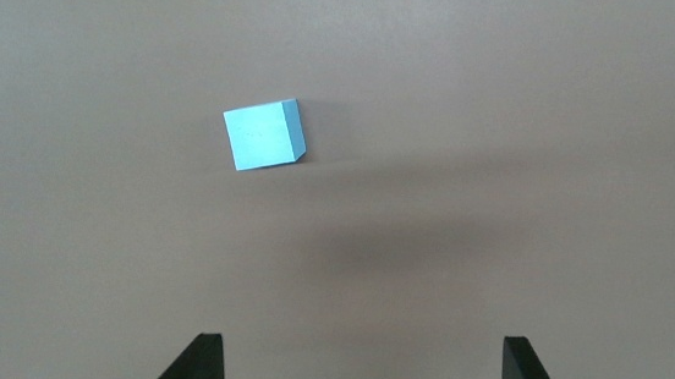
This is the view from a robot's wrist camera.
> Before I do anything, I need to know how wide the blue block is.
About 2.9 inches.
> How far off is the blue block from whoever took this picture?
About 18.1 inches.
